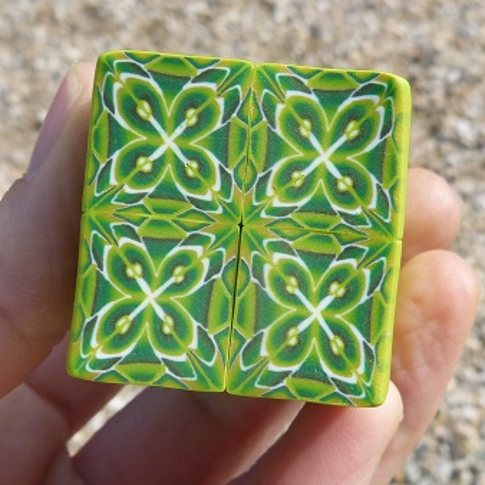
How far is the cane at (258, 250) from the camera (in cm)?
10.5
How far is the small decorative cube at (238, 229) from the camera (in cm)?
10.5
